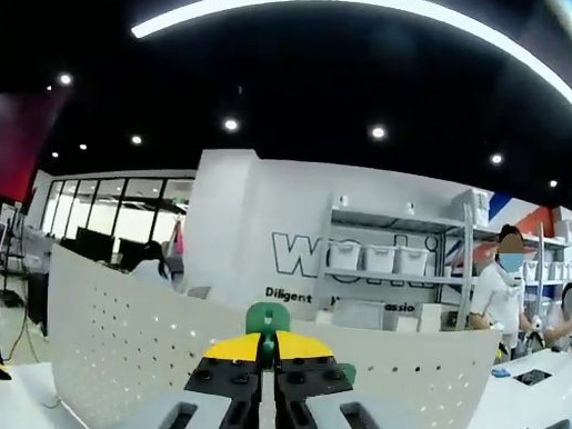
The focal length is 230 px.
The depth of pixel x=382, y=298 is 2.36 metres.
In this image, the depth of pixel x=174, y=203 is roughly 3.48 metres.
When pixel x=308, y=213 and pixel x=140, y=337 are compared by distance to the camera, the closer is pixel x=140, y=337.
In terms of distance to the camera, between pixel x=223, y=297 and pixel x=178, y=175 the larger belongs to pixel x=178, y=175.
